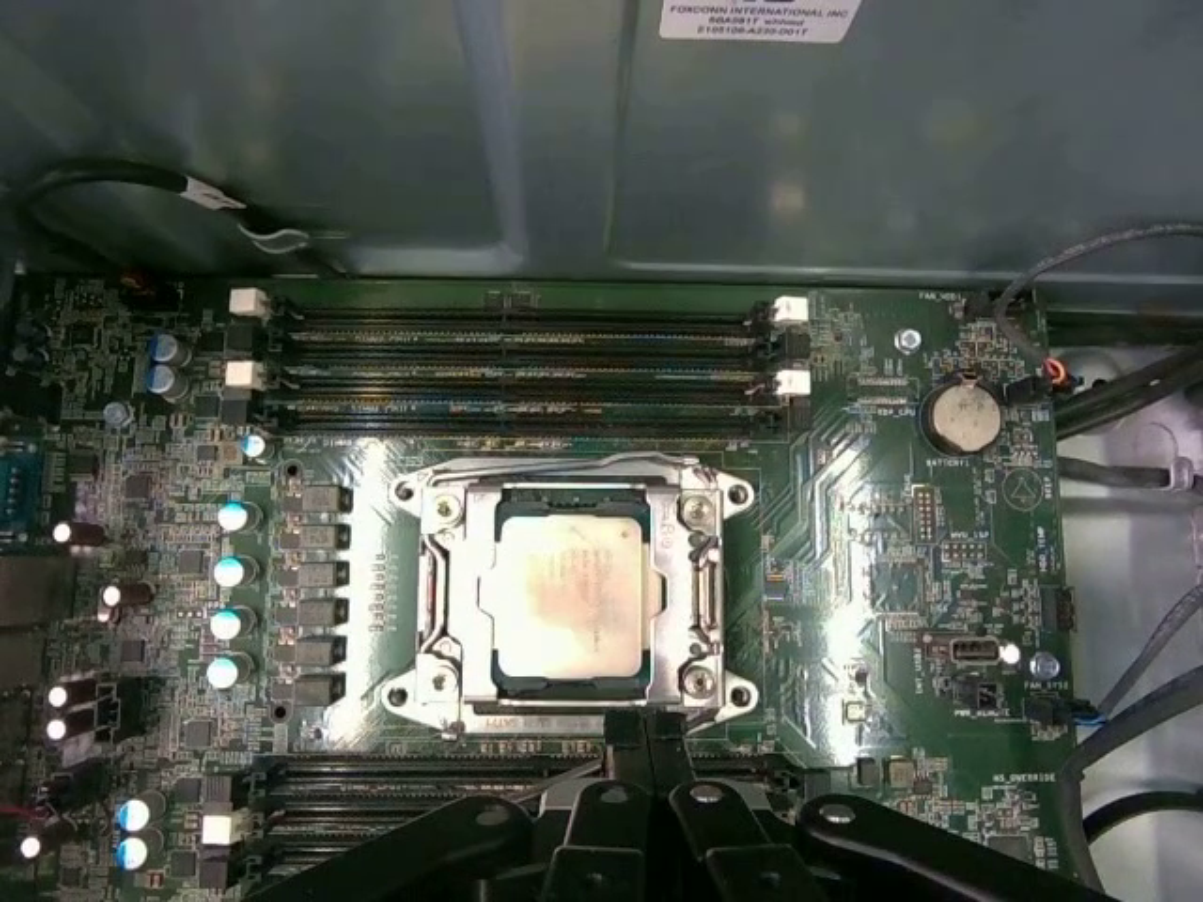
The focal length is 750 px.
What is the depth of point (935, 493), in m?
0.22
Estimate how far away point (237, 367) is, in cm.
19.4
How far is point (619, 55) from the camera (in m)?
0.12
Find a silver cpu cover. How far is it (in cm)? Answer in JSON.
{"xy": [570, 574], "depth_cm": 20.1}
